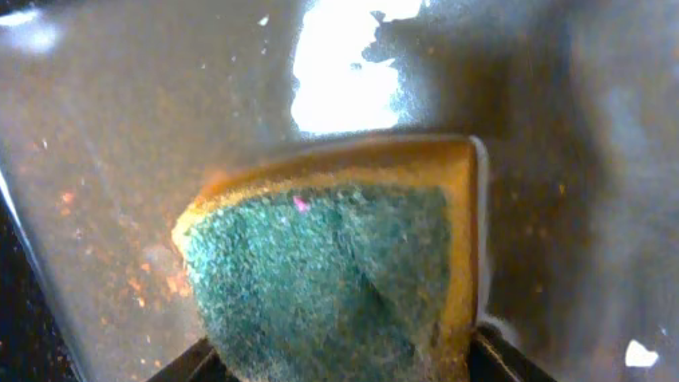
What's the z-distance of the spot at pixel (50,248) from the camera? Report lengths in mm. 111
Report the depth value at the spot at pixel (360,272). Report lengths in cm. 7.4
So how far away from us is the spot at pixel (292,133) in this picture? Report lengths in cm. 9.2
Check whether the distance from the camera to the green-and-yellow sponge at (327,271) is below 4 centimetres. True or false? false
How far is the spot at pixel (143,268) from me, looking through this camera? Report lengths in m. 0.109
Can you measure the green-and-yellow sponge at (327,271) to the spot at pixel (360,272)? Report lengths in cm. 0.6
